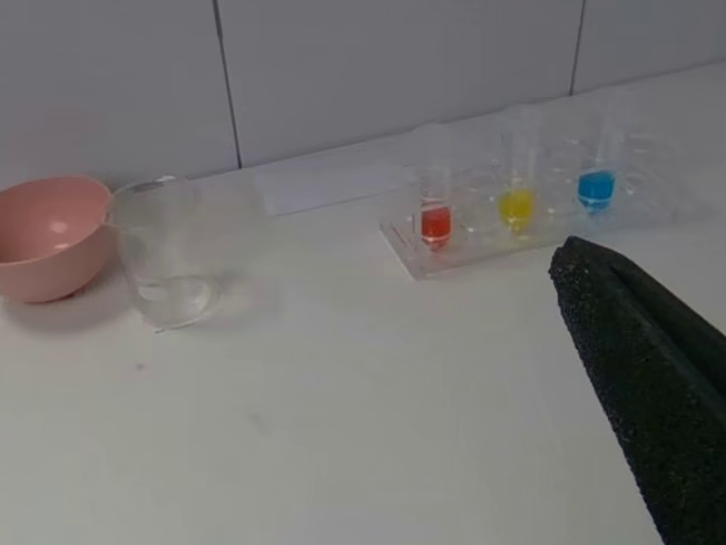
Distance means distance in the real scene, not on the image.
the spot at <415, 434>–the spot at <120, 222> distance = 32.4 centimeters
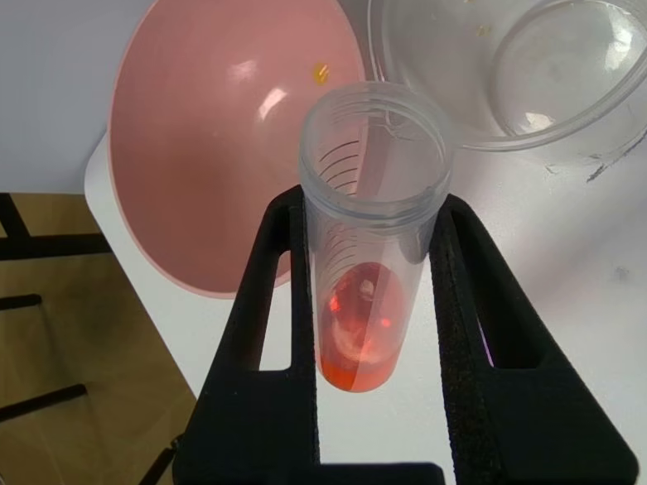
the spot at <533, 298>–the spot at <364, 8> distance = 16.7 centimeters
